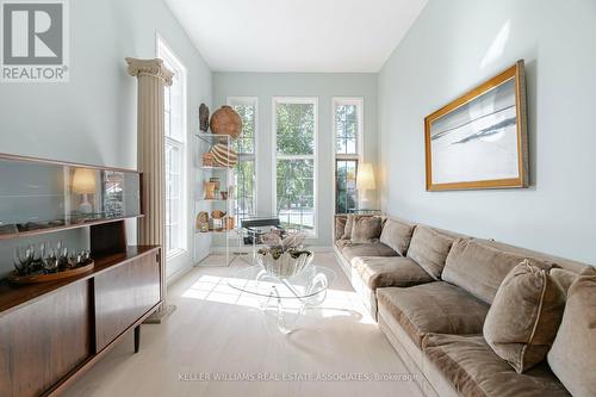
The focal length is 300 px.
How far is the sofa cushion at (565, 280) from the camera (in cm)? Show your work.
Edge pixels: (549, 270), (572, 283)
Physical size ≈ 11.8 cm
Size in pixels = √((572 - 549)² + (283 - 270)²) = 26 px
Distance from the camera = focal length · physical size / size in pixels = 300 · 11.8 / 26 = 136.2 cm
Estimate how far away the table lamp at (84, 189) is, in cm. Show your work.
Edge pixels: (84, 167), (84, 213)
Physical size ≈ 28.0 cm
Size in pixels = 213 - 167 = 46 px
Distance from the camera = focal length · physical size / size in pixels = 300 · 28.0 / 46 = 182.6 cm
